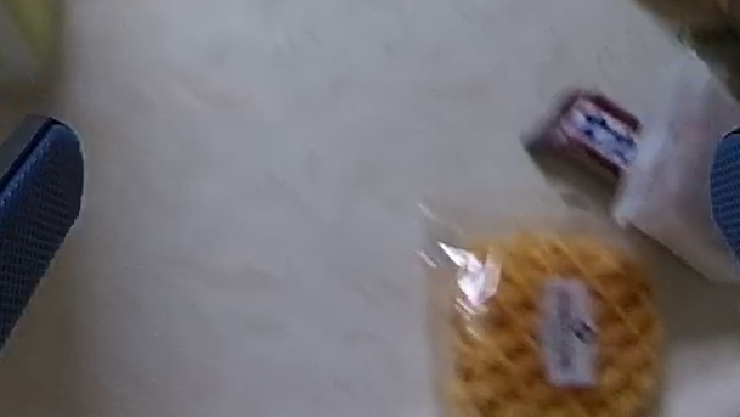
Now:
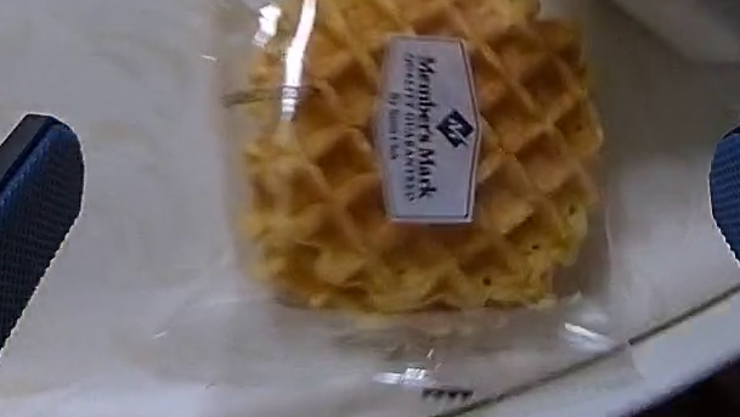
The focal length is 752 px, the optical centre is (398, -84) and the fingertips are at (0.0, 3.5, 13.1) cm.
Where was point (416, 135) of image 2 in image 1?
[560, 335]
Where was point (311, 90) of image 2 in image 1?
[500, 311]
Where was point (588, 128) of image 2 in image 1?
[654, 326]
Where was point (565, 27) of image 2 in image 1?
[642, 269]
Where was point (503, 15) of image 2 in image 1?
[607, 263]
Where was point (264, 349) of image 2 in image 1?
out of view
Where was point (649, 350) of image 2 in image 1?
out of view
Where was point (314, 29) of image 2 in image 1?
[500, 277]
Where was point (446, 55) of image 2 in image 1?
[576, 289]
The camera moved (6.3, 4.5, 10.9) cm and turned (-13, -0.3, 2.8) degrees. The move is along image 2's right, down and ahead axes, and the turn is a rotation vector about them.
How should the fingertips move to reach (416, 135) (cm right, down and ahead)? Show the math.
Match in image 1: (560, 335)
Lens distortion: too large to triangulate
Estimated depth: about 15.7 cm
Right of the camera = (x - centre x) * depth / focal length = (416 - 398) * 15.7 / 752 = 0.4 cm
Down from the camera = (y - centre y) * depth / focal length = (135 - (-84)) * 15.7 / 752 = 4.6 cm
Offset = (right, down, depth) - fingertips = (0.4, 4.6, 15.7) - (0.0, 3.5, 13.1) = (0.4, 1.1, 2.6) cm
Between the fingers? no
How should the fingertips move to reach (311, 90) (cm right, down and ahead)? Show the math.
Match in image 1: (500, 311)
Lens distortion: too large to triangulate
Estimated depth: about 15.9 cm
Right of the camera = (x - centre x) * depth / focal length = (311 - 398) * 15.9 / 752 = -1.8 cm
Down from the camera = (y - centre y) * depth / focal length = (90 - (-84)) * 15.9 / 752 = 3.7 cm
Offset = (right, down, depth) - fingertips = (-1.8, 3.7, 15.9) - (0.0, 3.5, 13.1) = (-1.8, 0.2, 2.8) cm
Between the fingers? no
